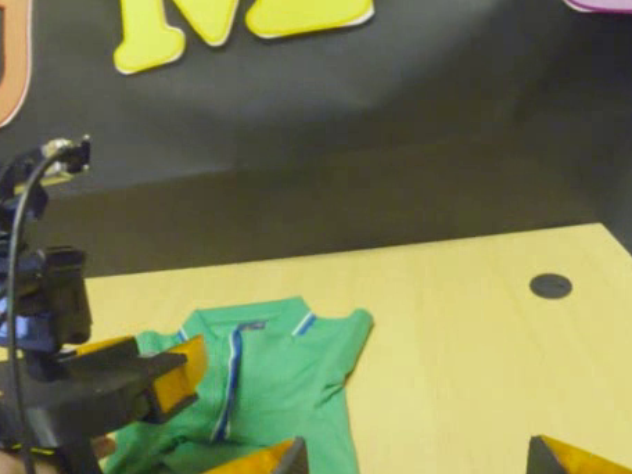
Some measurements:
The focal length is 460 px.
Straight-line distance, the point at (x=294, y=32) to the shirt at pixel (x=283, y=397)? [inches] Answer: Approximately 17.5in
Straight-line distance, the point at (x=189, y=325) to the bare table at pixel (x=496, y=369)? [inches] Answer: Approximately 14.8in
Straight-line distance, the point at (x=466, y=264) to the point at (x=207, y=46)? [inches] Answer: Approximately 18.3in
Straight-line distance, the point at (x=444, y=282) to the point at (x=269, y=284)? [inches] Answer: Approximately 9.4in
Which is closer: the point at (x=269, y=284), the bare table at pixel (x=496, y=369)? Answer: The bare table at pixel (x=496, y=369)
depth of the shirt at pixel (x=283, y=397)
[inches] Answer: Approximately 16.3in
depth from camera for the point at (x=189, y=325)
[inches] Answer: Approximately 21.5in
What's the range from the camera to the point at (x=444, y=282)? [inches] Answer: Approximately 21.3in
